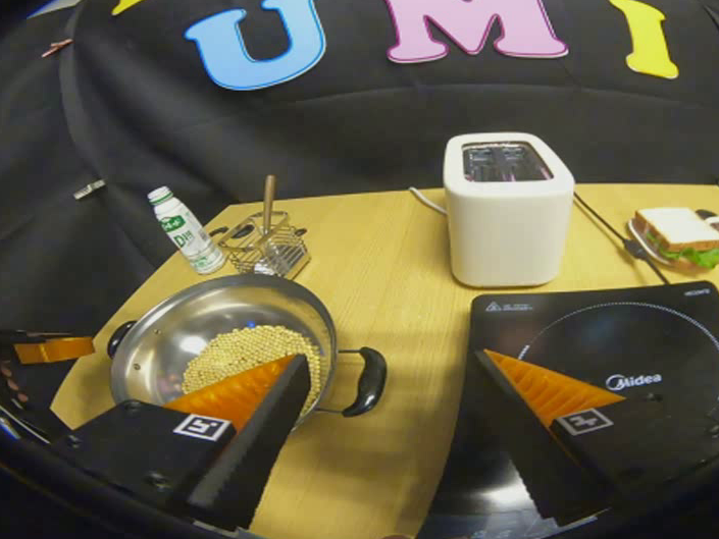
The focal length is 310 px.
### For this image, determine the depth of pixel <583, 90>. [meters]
Looking through the camera, pixel <583, 90> is about 0.362 meters away.

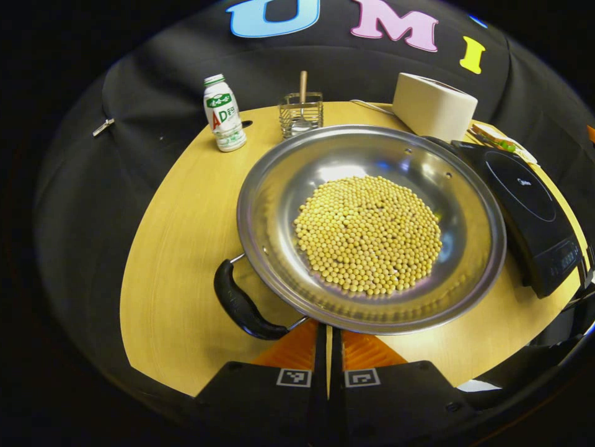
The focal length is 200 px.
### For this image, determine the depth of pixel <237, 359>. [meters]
Looking through the camera, pixel <237, 359> is about 0.155 meters away.

